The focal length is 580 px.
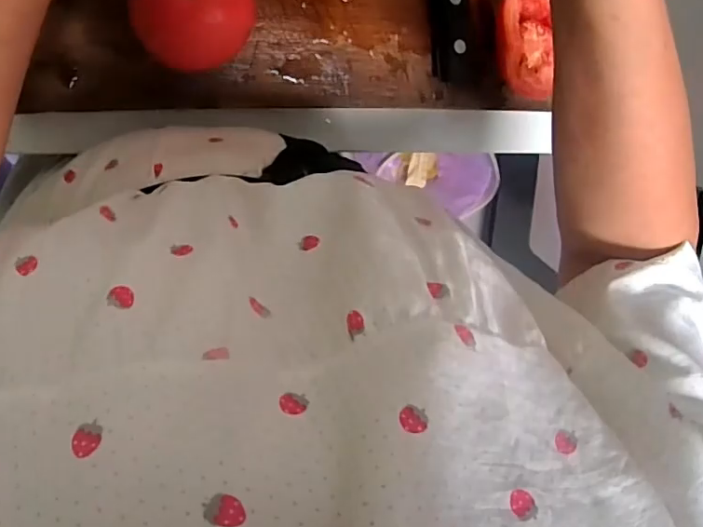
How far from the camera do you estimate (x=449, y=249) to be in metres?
0.245

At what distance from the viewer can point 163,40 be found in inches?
12.36

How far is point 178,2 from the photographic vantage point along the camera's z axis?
304 millimetres

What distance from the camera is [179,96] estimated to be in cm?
38.6

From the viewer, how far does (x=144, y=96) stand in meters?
0.379

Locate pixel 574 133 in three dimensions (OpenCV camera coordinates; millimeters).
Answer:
(107, -54, 250)

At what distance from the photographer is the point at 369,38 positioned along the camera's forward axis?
40.4 cm

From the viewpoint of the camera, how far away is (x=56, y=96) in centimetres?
36.0

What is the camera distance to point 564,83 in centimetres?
24.2

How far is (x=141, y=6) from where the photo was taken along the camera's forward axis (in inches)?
12.08
